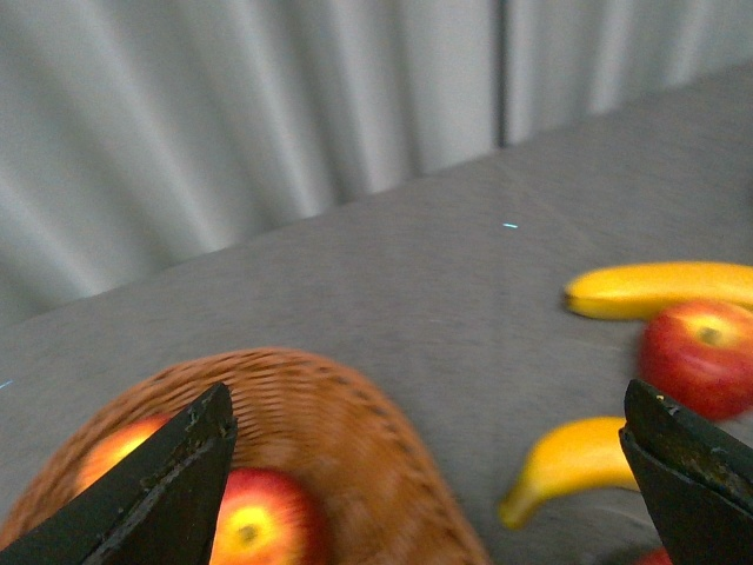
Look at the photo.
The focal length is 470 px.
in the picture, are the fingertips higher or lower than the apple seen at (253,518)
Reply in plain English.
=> In the picture, the fingertips appear higher than the apple seen at (253,518).
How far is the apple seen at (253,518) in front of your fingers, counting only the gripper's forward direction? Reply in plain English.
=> The forward distance from the fingertips along the approach axis to the apple seen at (253,518) is 2.5 inches.
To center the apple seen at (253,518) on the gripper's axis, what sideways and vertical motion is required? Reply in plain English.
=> To center the apple seen at (253,518) on the tool axis, the gripper moves 2.7 inches to the left and 5.5 inches down.
